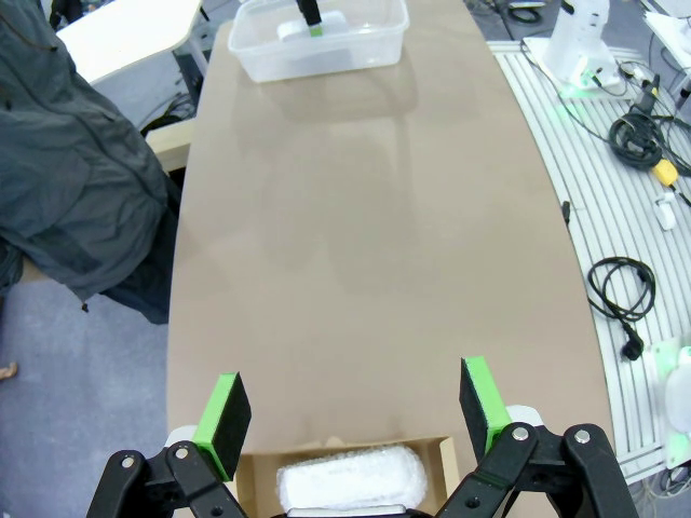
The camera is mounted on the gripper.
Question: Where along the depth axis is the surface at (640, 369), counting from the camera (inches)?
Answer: Roughly 21.3 in.

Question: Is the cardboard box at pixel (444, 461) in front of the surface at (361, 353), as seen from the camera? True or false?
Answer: True.

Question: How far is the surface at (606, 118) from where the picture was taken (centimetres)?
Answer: Looks like 75.6 cm.

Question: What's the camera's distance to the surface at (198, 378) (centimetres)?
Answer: The camera is 49.9 cm from the surface at (198, 378).

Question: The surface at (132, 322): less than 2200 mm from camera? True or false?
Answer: True.

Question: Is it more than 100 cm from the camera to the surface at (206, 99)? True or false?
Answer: False.

